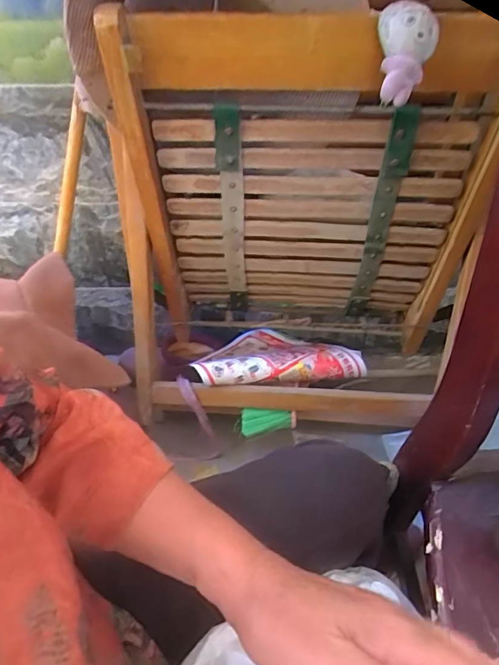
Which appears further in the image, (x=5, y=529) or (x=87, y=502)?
(x=87, y=502)

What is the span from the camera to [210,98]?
55.6cm

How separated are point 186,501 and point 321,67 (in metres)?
0.49

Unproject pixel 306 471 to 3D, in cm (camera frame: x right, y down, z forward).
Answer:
(4.9, 12.0, 39.8)

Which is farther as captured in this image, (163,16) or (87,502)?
(163,16)

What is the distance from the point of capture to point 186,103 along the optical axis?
569 millimetres

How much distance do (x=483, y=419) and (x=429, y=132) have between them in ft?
1.34

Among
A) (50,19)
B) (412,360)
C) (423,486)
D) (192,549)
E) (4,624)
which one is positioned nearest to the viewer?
(4,624)

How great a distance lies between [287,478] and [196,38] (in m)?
0.46

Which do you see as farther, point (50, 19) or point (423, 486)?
point (50, 19)

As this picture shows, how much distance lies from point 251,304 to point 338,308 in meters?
0.17

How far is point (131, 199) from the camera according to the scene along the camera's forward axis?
663 mm

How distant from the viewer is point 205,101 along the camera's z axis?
22.14 inches

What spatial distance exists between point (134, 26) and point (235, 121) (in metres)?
0.15

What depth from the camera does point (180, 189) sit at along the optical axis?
0.67 m

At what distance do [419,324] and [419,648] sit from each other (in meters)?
0.67

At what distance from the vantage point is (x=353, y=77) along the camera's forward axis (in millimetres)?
558

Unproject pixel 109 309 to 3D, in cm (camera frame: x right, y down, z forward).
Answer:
(-30.7, -5.1, 101.5)

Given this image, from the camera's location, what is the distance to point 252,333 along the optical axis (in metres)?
1.01

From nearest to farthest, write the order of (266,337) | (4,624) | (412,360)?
1. (4,624)
2. (266,337)
3. (412,360)

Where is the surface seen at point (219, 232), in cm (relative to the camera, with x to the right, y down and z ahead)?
(-4.6, -15.4, 70.9)

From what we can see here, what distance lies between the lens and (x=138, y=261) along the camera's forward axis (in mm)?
711

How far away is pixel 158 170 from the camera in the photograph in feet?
2.07
